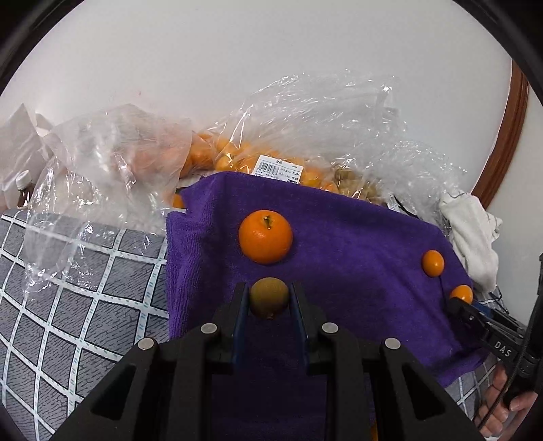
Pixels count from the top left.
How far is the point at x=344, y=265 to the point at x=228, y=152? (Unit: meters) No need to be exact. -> About 0.19 m apart.
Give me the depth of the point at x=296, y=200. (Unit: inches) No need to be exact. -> Around 8 in.
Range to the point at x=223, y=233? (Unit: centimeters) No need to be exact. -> 16 cm or so.
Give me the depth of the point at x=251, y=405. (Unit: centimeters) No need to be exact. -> Around 9 cm.
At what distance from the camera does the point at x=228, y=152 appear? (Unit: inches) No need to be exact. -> Roughly 10 in.
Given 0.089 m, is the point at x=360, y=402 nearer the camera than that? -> yes
